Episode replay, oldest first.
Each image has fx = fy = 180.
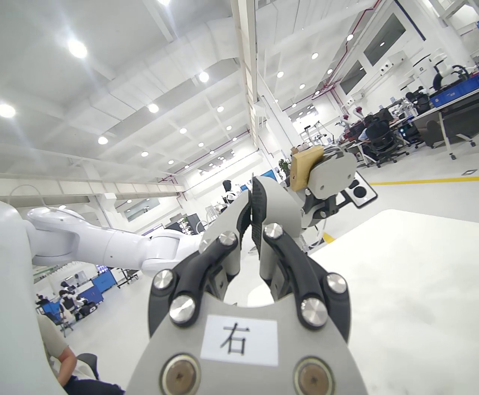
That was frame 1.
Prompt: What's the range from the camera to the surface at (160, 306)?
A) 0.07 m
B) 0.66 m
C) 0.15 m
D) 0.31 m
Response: A) 0.07 m

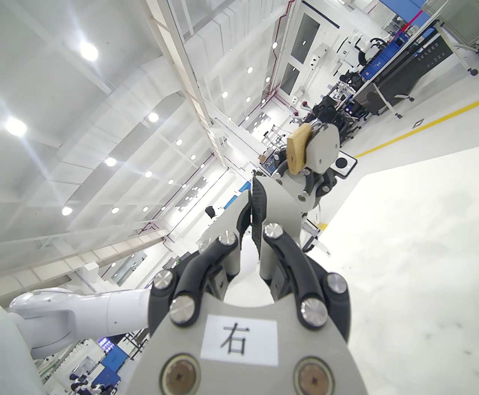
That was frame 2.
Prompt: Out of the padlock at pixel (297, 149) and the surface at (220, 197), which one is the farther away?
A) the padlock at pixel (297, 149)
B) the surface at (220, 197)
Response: B) the surface at (220, 197)

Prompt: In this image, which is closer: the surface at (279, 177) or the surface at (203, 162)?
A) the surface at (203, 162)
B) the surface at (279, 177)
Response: B) the surface at (279, 177)

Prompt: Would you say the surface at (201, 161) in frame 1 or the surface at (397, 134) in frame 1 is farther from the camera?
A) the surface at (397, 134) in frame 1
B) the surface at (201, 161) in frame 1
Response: B) the surface at (201, 161) in frame 1

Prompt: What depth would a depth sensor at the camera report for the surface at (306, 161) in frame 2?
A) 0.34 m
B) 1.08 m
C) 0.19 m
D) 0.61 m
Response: C) 0.19 m

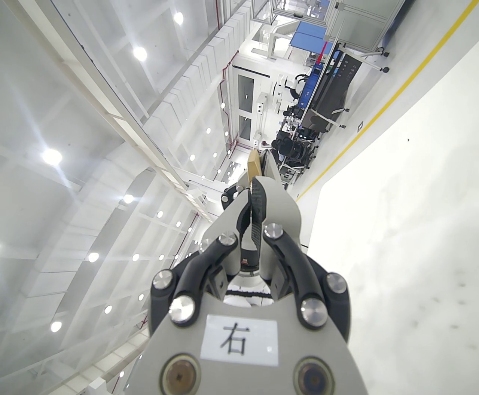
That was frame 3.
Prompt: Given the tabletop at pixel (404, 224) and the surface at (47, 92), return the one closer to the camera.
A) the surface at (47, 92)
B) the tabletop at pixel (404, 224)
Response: B) the tabletop at pixel (404, 224)

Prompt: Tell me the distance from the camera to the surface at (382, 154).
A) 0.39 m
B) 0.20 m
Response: A) 0.39 m

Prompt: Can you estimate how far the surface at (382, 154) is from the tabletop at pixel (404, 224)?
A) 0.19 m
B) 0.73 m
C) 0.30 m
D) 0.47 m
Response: A) 0.19 m

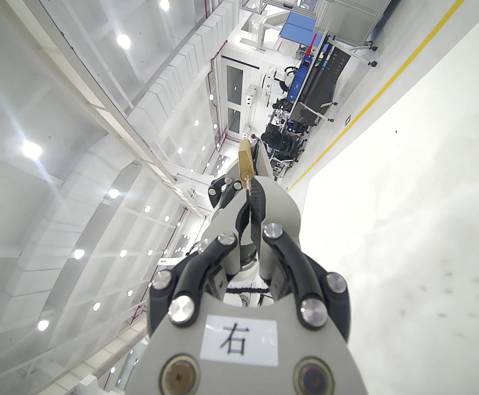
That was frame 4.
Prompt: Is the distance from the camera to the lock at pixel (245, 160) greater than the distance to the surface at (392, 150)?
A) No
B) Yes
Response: A) No

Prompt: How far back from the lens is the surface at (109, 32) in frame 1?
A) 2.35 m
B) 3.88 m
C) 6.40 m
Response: A) 2.35 m

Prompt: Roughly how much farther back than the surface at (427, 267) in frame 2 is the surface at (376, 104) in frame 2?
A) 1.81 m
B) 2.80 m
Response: B) 2.80 m

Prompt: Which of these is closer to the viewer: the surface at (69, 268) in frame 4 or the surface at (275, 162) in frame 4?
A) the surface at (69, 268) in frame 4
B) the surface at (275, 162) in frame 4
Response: A) the surface at (69, 268) in frame 4

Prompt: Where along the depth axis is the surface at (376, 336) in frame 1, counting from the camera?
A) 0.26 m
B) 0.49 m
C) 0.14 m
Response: A) 0.26 m

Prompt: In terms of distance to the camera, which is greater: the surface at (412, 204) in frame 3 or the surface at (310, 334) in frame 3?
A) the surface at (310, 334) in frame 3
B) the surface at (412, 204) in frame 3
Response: B) the surface at (412, 204) in frame 3

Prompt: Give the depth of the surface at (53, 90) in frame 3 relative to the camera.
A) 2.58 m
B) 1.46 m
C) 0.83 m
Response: A) 2.58 m

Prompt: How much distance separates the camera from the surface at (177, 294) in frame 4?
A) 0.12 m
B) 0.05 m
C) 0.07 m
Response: C) 0.07 m

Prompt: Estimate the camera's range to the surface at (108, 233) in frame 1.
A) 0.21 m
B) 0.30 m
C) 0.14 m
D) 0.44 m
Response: D) 0.44 m

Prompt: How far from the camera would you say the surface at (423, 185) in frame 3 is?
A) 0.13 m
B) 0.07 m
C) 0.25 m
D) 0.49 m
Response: C) 0.25 m

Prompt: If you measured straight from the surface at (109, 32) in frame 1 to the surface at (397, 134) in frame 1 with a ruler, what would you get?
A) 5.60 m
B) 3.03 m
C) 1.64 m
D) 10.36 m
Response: A) 5.60 m

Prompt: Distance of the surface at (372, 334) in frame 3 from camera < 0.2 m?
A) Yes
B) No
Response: B) No

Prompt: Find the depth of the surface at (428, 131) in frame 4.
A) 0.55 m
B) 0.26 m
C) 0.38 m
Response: B) 0.26 m

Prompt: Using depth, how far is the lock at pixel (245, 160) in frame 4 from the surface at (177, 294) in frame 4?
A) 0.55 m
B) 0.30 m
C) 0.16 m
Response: C) 0.16 m

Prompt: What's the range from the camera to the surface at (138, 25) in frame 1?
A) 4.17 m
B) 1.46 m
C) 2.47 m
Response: C) 2.47 m

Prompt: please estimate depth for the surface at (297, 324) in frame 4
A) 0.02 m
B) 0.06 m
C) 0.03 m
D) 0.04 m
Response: B) 0.06 m

